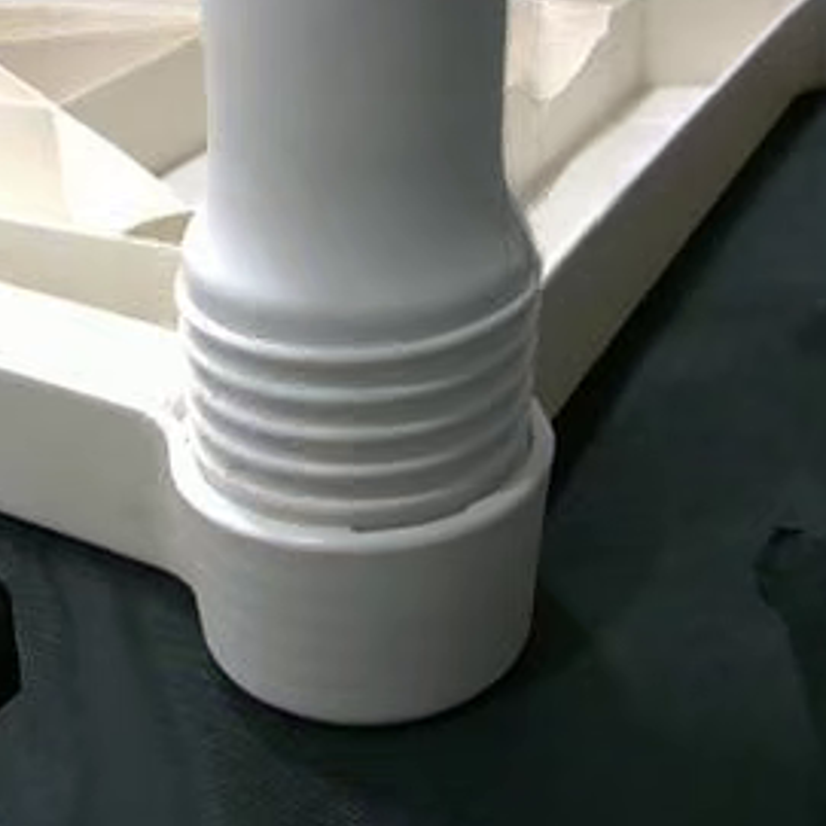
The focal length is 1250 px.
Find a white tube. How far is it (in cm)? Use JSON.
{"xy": [361, 291], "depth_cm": 15.0}
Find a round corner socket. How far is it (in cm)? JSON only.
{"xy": [342, 626], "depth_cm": 16.7}
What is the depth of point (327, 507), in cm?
16.0
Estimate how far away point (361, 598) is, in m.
0.164
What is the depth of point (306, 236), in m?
0.148
